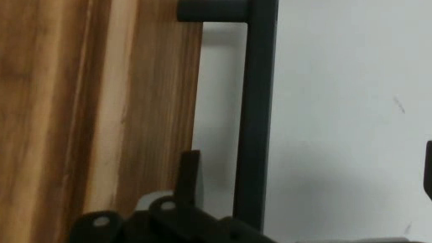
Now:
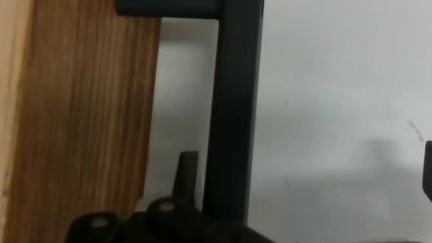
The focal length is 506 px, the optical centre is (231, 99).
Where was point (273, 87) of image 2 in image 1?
[294, 76]
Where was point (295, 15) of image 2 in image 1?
[309, 24]
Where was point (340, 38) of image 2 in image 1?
[343, 40]
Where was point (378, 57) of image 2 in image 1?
[371, 52]
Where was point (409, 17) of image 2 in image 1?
[392, 23]
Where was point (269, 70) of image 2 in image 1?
[291, 64]
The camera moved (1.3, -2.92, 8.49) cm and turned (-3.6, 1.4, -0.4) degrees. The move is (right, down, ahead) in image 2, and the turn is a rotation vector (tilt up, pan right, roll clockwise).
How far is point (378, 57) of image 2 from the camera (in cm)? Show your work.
Match in image 1: (371, 52)
Lens distortion: small
Without the rotation = (371, 52) rotated by (3.6, -1.4, 0.4) degrees = (359, 21)
Parallax in y = 21 - 57 = -36 px
Pixels from centre = 21 - 99 = -78 px
Depth = (focal length · move down - pixels from centre · move ahead) / parallax = (506 · (-2.92) - (-78) · 8.49) / (-36) = (-1477.52 - (-662.22)) / (-36) = -815.3 / (-36) = 22.6 cm
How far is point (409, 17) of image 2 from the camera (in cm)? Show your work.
Match in image 1: (392, 23)
Lens distortion: small
Without the rotation = (392, 23) rotated by (3.6, -1.4, 0.4) degrees = (381, -8)
Parallax in x = 381 - 409 = -28 px
Pixels from centre = 381 - 231 = 150 px
Depth = (focal length · move right - pixels from centre · move ahead) / parallax = (506 · 1.3 - 150 · 8.49) / (-28) = (657.8 - 1273.5) / (-28) = -615.7 / (-28) = 22.0 cm
